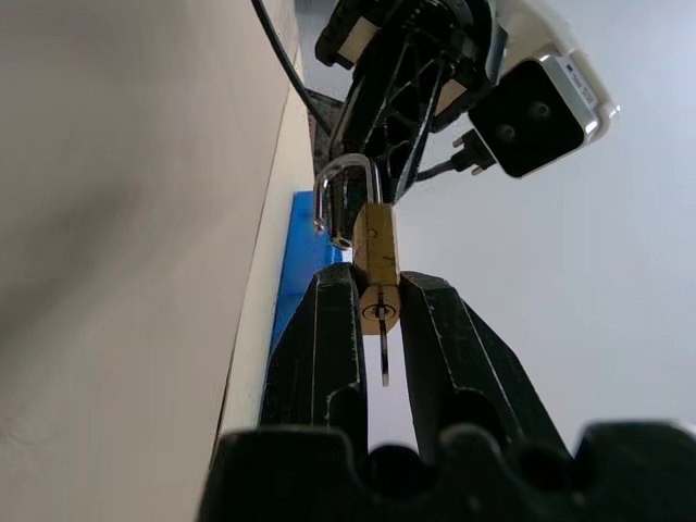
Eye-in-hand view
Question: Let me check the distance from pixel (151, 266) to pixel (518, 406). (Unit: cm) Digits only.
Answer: 18.0

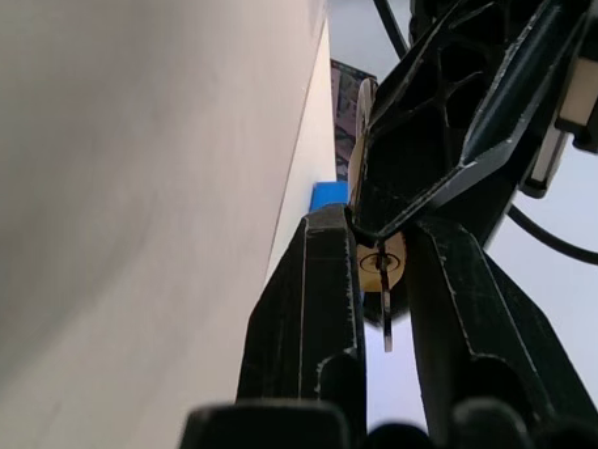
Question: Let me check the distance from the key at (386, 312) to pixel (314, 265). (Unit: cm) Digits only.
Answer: 2.6

